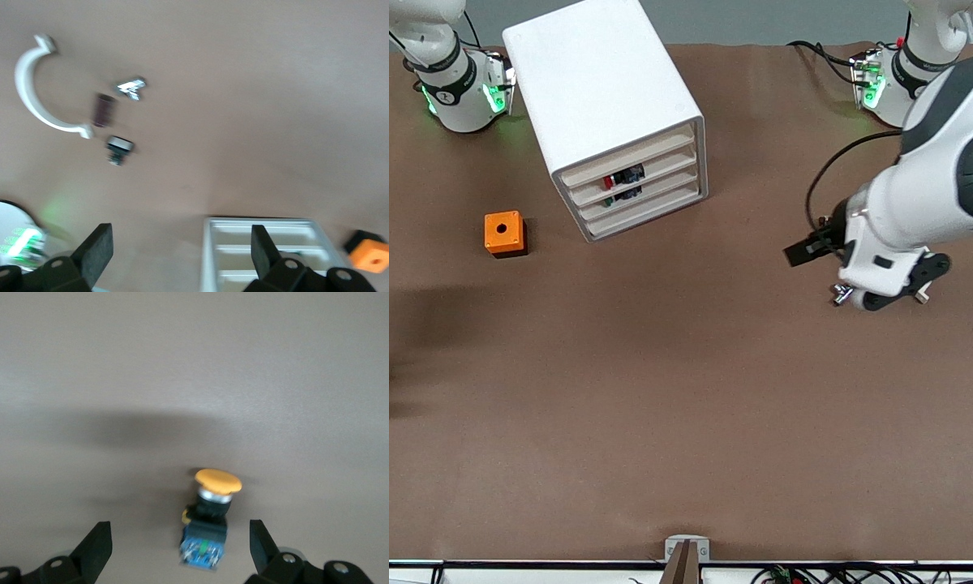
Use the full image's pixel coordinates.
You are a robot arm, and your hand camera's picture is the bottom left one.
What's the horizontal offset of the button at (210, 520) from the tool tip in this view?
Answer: right by 0.9 inches
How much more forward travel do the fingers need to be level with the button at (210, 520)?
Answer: 1.2 inches
